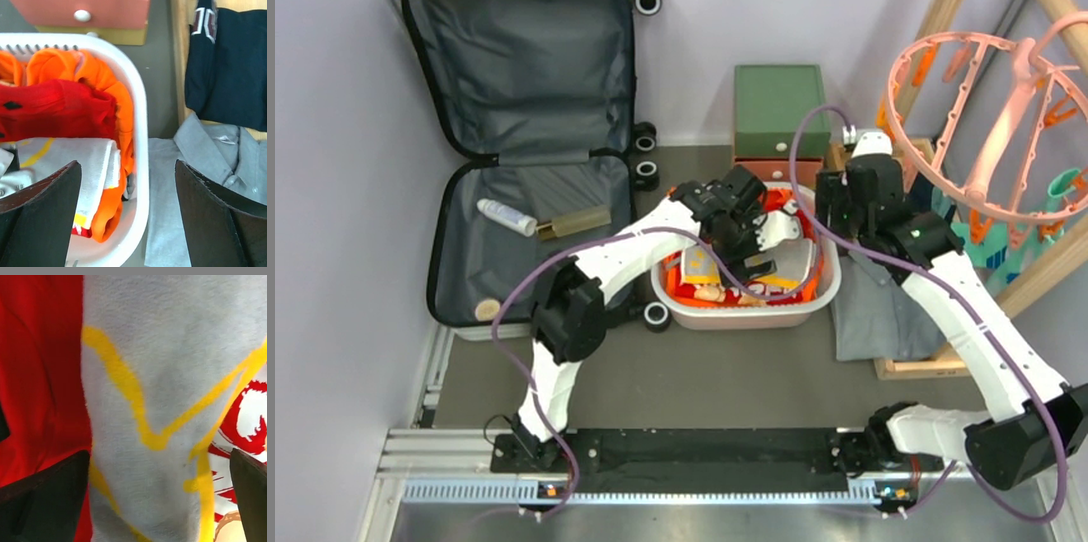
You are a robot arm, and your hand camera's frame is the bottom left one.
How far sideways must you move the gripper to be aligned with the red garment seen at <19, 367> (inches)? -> left by 2.7
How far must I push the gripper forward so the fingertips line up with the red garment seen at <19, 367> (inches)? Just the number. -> 0.5
